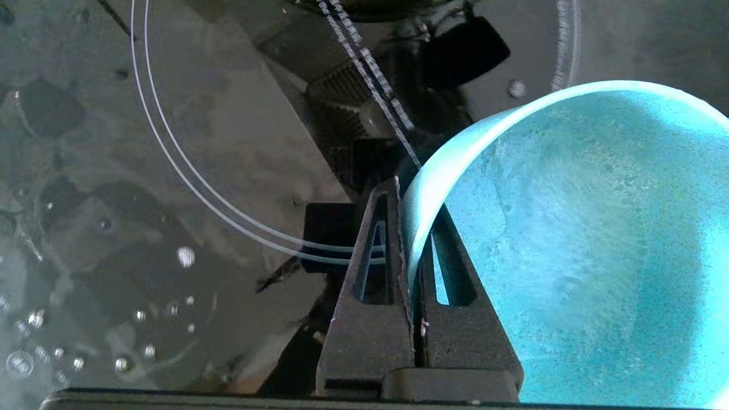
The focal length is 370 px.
What's the range from the camera to the small teal bowl at (569, 228)?
178mm.

Depth of point (574, 168) from the viewer?
170mm.

i need the depth for point (642, 253)
174mm.

i need the depth for point (638, 322)
170mm.

How far away from the viewer does point (567, 167) sit?
169mm.

Point (672, 276): less than 72mm from camera? Return a boolean.
False

Estimate the camera's range to point (619, 152).
162mm.

How far is point (574, 213) from me, looking through this camera?
176mm.

